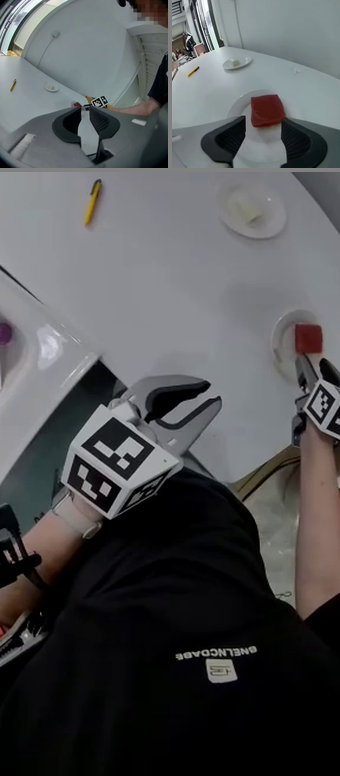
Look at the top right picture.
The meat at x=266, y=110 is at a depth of 13.4cm.
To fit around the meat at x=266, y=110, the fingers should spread 6.0cm.
